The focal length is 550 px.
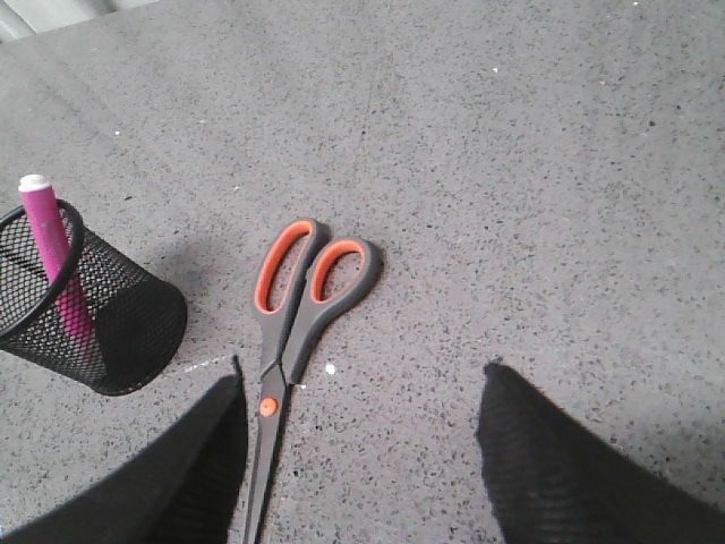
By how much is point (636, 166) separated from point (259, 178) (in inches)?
9.75

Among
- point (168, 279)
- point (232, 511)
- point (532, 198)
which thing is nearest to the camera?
point (232, 511)

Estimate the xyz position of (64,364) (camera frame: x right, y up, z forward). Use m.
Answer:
(-0.166, -0.057, 0.307)

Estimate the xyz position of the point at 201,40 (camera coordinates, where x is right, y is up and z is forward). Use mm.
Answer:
(-159, 212, 538)

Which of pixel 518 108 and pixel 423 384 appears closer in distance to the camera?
pixel 423 384

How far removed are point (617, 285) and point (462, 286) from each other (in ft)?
0.250

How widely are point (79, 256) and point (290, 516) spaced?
16.9cm

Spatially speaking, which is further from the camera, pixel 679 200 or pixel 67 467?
pixel 67 467

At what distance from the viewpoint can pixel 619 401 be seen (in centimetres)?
24.6

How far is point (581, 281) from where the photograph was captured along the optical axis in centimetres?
28.0

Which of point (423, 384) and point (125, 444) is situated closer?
point (423, 384)

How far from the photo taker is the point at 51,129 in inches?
21.84

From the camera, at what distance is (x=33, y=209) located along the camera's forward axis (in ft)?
0.966

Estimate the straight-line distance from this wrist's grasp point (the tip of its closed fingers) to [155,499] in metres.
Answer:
0.054

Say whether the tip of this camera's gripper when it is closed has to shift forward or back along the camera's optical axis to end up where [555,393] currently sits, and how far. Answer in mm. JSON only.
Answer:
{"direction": "forward", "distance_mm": 140}

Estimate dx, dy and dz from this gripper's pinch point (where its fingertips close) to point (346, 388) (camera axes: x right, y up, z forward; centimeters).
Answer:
(-1.2, -3.7, 18.0)

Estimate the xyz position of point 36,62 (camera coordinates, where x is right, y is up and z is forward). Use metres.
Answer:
(-0.381, 0.228, 0.646)

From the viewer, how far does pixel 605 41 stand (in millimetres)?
354

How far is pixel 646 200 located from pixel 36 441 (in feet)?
1.279

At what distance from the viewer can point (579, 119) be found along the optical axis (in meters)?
0.330

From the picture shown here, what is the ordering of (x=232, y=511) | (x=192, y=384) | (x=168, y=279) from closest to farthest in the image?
(x=232, y=511) < (x=192, y=384) < (x=168, y=279)

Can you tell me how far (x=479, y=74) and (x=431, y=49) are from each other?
2.03 inches

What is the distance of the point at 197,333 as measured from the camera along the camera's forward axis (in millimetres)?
354

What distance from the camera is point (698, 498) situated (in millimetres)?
218

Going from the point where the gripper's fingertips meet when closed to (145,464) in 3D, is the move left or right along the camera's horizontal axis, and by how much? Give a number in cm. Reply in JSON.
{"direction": "left", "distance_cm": 3.2}

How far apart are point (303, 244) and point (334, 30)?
215mm

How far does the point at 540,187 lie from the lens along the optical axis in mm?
316
